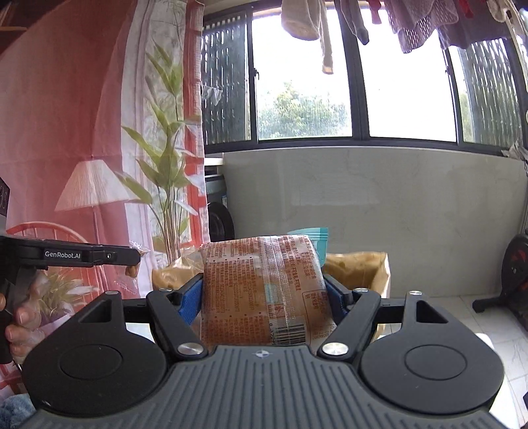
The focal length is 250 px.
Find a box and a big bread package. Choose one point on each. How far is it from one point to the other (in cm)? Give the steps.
Box: at (359, 267), depth ≈ 35.3 cm
Big bread package: at (264, 290), depth ≈ 11.3 cm
Difference in the image plane ≈ 15.3 cm
Depth difference = 35.3 - 11.3 = 24.0 cm
Straight-line distance = √(difference in the image plane² + depth difference²) = √(15.3² + 24.0²) = 28.5 cm
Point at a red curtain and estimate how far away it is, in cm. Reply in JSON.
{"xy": [66, 131], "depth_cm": 43.4}
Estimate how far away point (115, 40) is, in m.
0.491
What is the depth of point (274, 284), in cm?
11.5
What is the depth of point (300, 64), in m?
1.441
